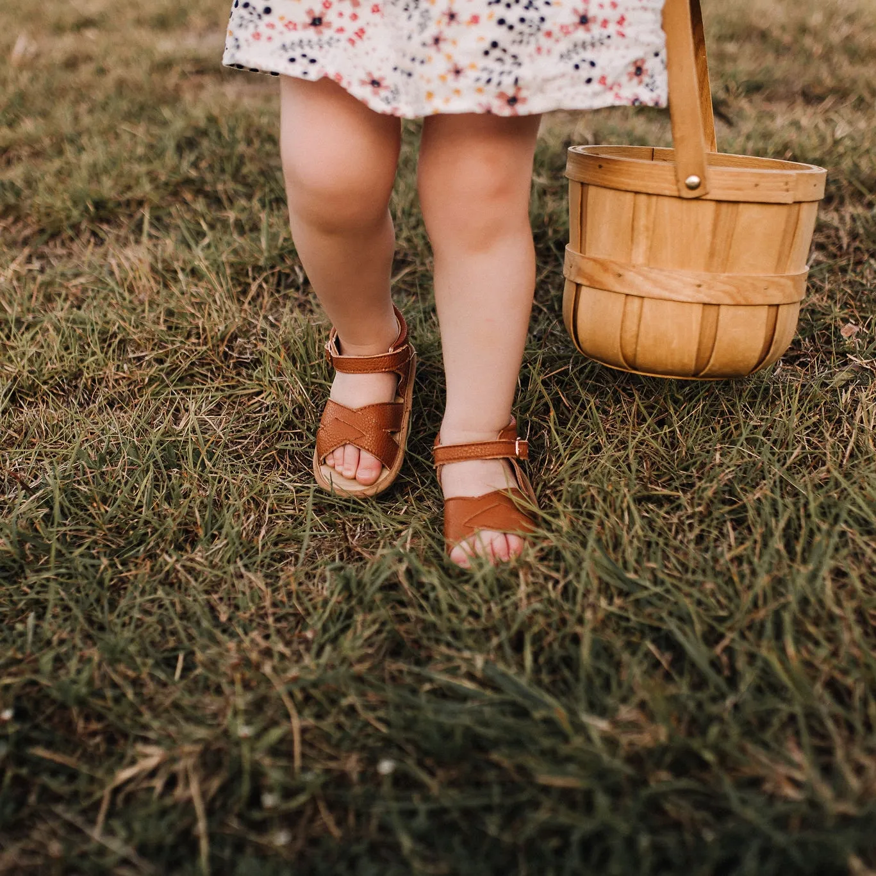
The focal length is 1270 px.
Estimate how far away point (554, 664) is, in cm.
65.5
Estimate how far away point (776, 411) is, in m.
0.807
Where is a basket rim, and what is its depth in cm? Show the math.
Location: (720, 173)
Edge pixels: (566, 163), (823, 184)
Span in the image = √((823 − 566)² + (184 − 163)²) = 258 px
True span ≈ 14.7 cm
Depth = focal length × true span ÷ span in the image = 1270 × 14.7 ÷ 258 = 72.4 cm
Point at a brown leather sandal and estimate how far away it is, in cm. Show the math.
Location: (368, 419)
Edge pixels: (345, 494), (398, 310)
Span in the image = √((398 − 345)² + (494 − 310)²) = 191 px
True span ≈ 12.3 cm
Depth = focal length × true span ÷ span in the image = 1270 × 12.3 ÷ 191 = 81.8 cm
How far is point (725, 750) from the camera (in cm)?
60.0
